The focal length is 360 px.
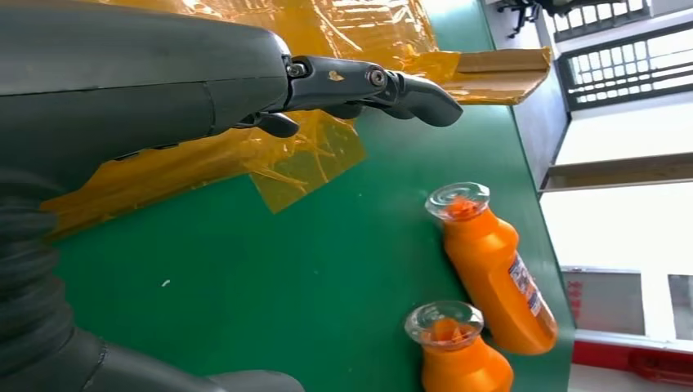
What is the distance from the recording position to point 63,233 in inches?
5.77
